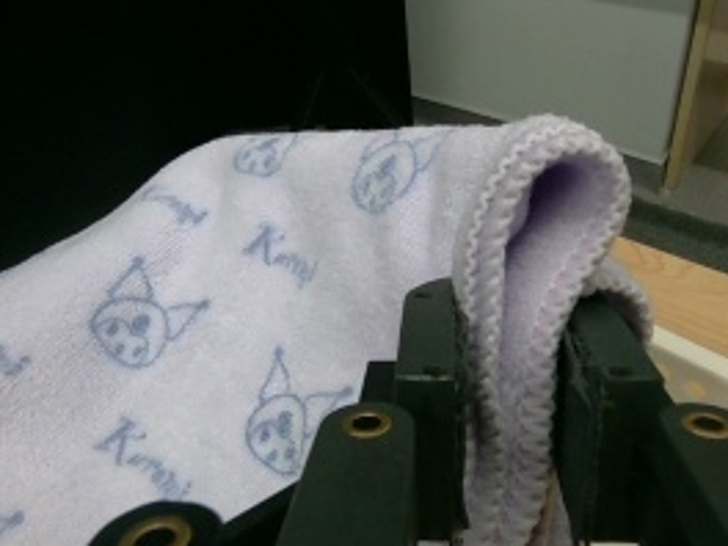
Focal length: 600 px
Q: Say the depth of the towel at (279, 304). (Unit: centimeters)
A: 14.7 cm
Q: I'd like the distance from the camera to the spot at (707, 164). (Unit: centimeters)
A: 136.6 cm
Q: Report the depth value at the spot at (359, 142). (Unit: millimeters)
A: 164 mm
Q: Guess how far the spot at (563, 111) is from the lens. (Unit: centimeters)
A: 137.0 cm
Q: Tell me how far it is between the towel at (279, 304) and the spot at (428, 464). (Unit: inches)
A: 3.1 in
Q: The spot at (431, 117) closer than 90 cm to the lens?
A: no
